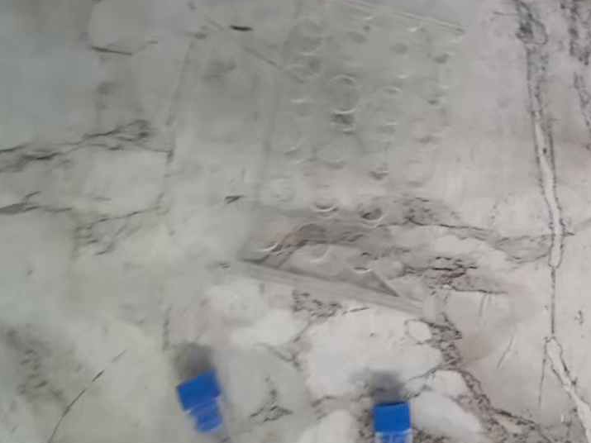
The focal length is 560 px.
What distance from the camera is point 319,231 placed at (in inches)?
9.81

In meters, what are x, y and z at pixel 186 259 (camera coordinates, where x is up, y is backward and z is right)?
(-0.017, -0.254, -0.044)

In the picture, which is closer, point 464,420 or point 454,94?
point 464,420

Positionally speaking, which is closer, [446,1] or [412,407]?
[412,407]

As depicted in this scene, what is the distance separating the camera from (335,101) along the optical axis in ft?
0.847

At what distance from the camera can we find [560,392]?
225mm

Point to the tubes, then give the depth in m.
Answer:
(392,420), 0.220 m

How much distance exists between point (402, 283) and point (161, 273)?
0.104 metres

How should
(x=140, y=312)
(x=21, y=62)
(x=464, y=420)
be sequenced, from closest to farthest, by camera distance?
(x=464, y=420) → (x=140, y=312) → (x=21, y=62)

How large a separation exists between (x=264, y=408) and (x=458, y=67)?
0.169m

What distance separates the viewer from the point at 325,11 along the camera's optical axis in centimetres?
26.6

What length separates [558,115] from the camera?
246 mm

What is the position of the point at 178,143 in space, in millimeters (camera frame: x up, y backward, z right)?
(31, -263, -48)

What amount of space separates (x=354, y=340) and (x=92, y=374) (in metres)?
0.109

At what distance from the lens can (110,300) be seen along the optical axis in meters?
0.254

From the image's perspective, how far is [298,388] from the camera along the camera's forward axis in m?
0.239

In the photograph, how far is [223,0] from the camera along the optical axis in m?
0.272

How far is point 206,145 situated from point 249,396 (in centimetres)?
10.5
